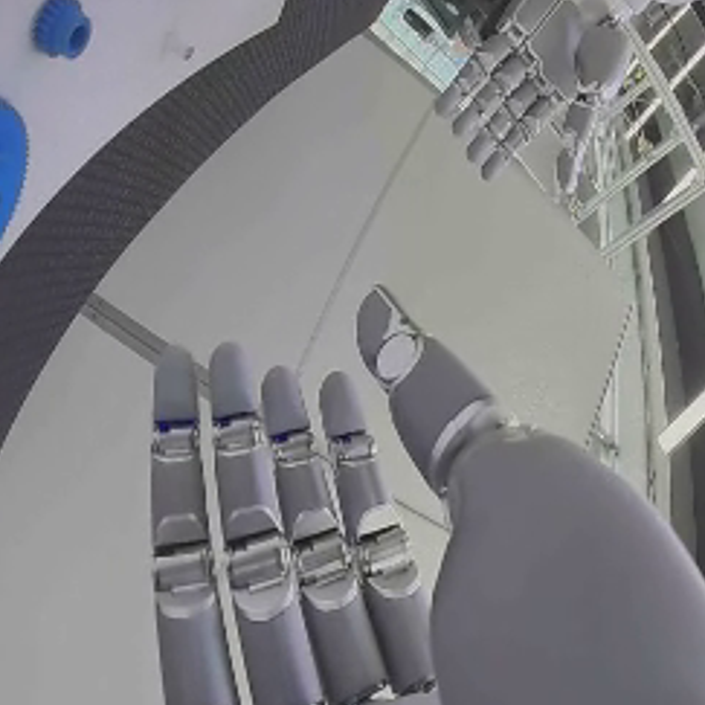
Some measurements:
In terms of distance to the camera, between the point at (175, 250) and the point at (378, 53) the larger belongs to the point at (378, 53).
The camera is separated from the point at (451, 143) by 1.29 m.
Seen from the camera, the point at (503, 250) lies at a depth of 1.22 m.
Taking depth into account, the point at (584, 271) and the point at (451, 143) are 0.61 m apart.
